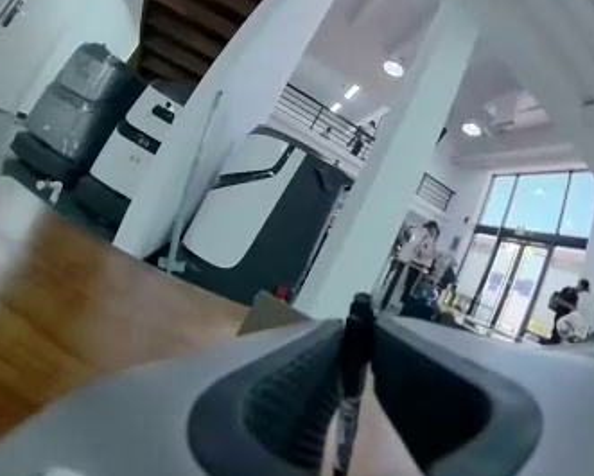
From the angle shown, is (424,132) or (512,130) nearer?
(424,132)

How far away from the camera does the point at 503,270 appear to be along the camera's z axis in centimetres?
544.8

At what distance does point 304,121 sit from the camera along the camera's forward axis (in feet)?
20.35

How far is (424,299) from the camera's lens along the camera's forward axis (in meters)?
1.30

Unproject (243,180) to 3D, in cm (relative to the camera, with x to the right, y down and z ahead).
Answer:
(-29.1, -29.8, 142.5)

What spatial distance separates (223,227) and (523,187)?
743.2 centimetres

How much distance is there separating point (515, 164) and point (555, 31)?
5.97 metres

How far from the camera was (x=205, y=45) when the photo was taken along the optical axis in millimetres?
2153

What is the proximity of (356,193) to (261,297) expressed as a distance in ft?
3.12

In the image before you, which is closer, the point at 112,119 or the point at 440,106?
the point at 440,106

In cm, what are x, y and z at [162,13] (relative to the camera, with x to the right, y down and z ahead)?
(-141.2, -205.2, 199.0)

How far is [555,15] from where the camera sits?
0.85 m

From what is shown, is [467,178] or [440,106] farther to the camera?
[467,178]

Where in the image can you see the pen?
(350,401)

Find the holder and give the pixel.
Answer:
(273, 309)

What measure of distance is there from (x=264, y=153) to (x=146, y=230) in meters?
0.70

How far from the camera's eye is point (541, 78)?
1242 millimetres

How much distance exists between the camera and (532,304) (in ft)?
15.21

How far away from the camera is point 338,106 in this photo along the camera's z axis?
629.9 cm
